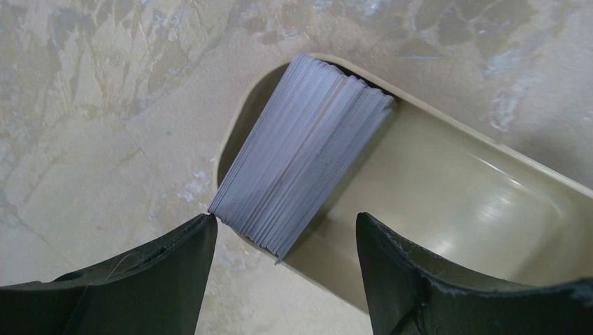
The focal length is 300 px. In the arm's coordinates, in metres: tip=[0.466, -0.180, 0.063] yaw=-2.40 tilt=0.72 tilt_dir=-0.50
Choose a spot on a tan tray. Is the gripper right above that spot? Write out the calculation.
Tan tray: pixel (458, 192)
Where the gripper would land: (285, 221)
Error right in the picture ≈ 0.087 m
Error up in the picture ≈ 0.010 m
Picture right, in the arm's axes = (cos(yaw), sin(yaw)) = (cos(-2.40), sin(-2.40)) = (-0.737, -0.675)
Picture up, in the arm's axes = (-sin(yaw), cos(yaw)) = (0.675, -0.737)
Move = error right × picture right + error up × picture up = 0.087 × (-0.737, -0.675) + 0.010 × (0.675, -0.737) = (-0.057, -0.066) m
Goal = tip + move = (0.466, -0.180) + (-0.057, -0.066) = (0.409, -0.246) m
Length of the move = √((-0.057)² + (-0.066)²) = 0.087 m
Lined up (within 0.02 m)? 0.087 ≥ 0.02, so no
